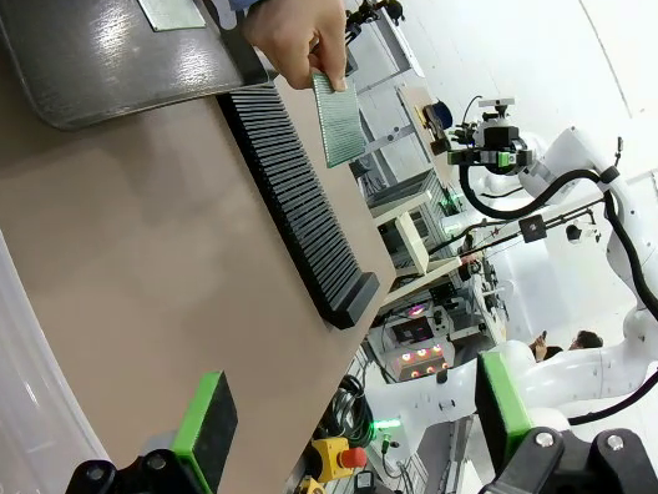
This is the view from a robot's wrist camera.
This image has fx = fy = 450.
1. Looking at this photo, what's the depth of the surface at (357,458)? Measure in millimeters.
736 millimeters
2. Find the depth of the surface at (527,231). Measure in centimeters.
248.8 centimeters
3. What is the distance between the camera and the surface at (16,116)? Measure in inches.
13.4 inches
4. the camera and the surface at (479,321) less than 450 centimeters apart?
yes
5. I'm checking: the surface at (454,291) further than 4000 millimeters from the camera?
no
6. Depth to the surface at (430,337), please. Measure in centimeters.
287.8 centimeters
